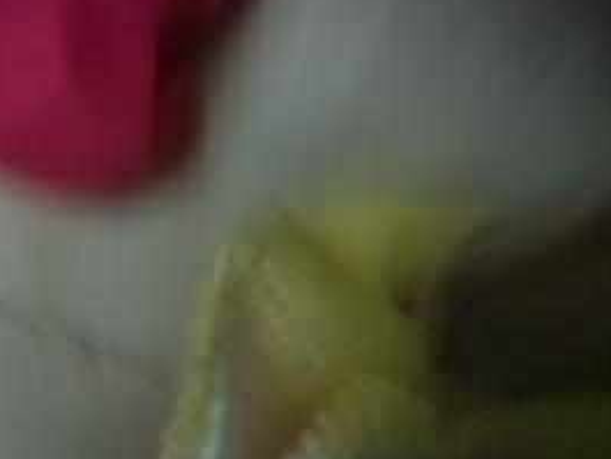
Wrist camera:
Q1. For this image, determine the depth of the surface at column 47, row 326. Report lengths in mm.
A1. Relative to the camera, the surface at column 47, row 326 sits at a depth of 98 mm.

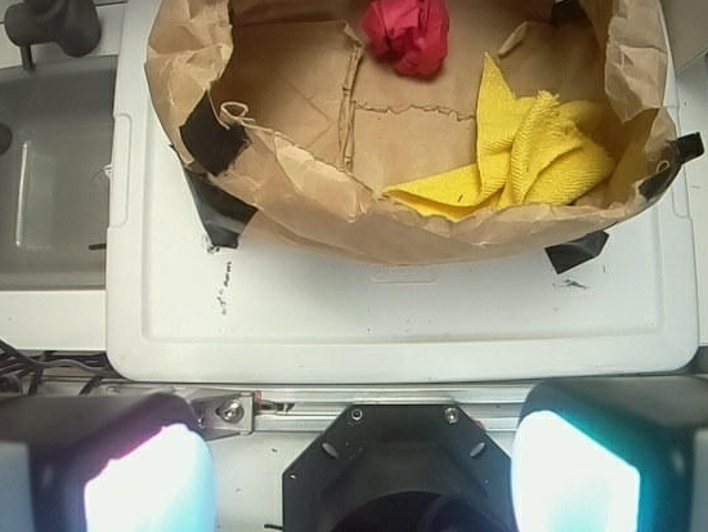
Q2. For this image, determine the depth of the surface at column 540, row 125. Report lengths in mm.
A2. Relative to the camera, the surface at column 540, row 125 sits at a depth of 249 mm.

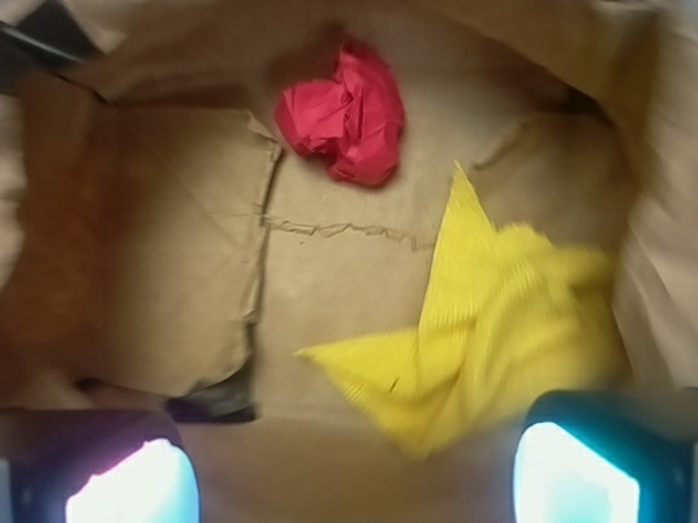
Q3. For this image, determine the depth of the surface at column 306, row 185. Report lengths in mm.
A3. Relative to the camera, the surface at column 306, row 185 sits at a depth of 219 mm.

